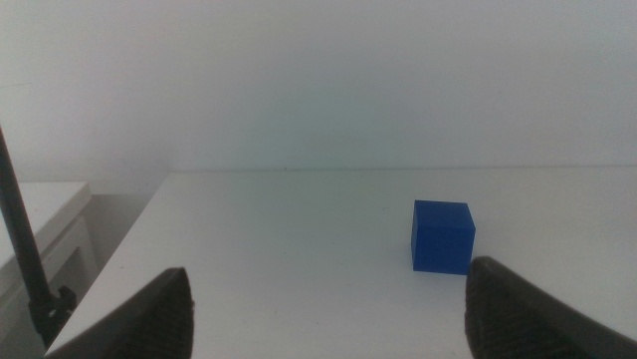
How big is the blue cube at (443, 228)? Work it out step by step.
True span ≈ 6.6 cm
Edge pixels: (440, 272), (445, 203)
Apparent span = √((445 - 440)² + (272 - 203)²) = 69 px
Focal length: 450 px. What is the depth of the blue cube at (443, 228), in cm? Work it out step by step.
Depth = focal length × true span / apparent span = 450 × 6.6 / 69 = 43.0 cm
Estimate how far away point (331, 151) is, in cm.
63.5
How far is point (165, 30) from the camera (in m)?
0.57
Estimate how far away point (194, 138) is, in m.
0.63
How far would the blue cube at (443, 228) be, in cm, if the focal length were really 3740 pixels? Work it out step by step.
Depth = focal length × true span / apparent span = 3740 × 6.6 / 69 = 357.7 cm
